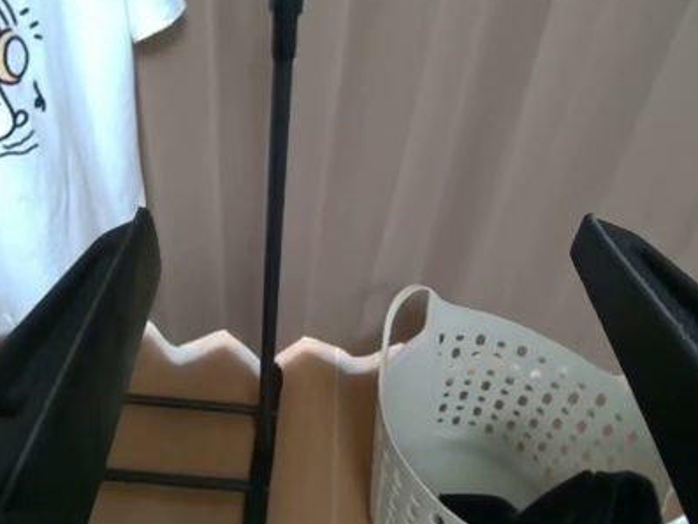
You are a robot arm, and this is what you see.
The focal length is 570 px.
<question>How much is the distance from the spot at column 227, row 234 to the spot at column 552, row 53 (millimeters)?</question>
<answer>645 millimetres.</answer>
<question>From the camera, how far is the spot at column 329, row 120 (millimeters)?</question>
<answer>947 millimetres.</answer>
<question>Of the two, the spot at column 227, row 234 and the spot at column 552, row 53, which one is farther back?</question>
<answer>The spot at column 227, row 234.</answer>
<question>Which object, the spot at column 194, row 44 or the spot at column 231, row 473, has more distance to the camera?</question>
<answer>The spot at column 231, row 473.</answer>
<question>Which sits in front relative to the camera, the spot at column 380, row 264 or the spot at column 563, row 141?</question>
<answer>The spot at column 563, row 141.</answer>
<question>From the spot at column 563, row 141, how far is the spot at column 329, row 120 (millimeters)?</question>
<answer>385 millimetres.</answer>
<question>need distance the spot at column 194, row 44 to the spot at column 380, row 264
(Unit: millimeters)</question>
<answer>513 millimetres.</answer>
